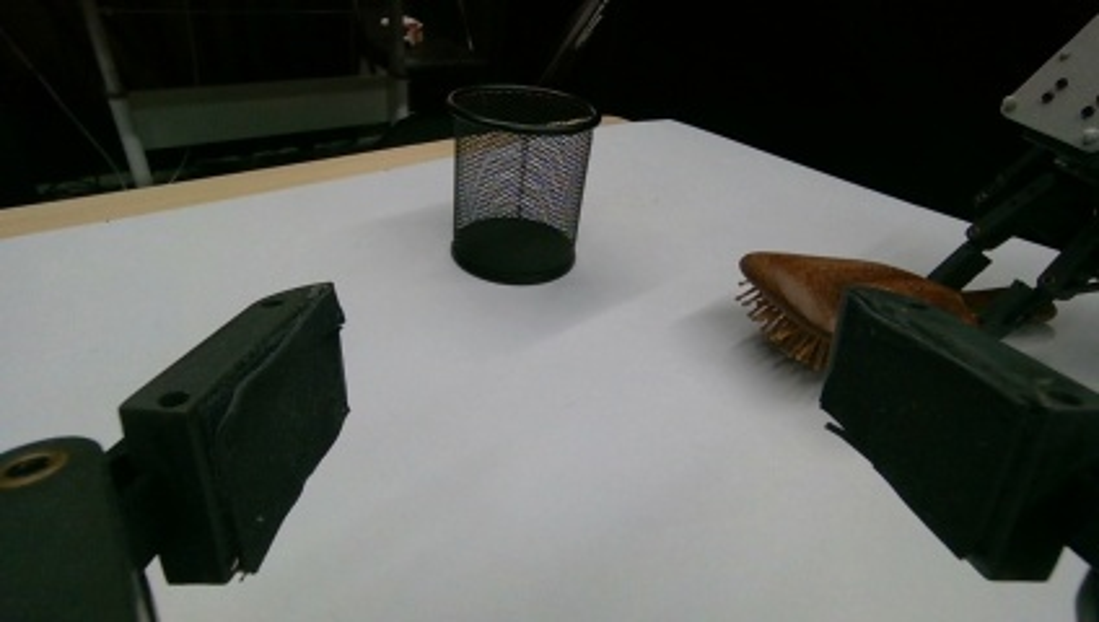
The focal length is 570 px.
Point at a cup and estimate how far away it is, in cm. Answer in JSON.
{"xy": [519, 182], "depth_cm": 31.3}
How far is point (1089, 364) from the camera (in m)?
0.348
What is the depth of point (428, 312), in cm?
31.8
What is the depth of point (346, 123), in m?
1.743
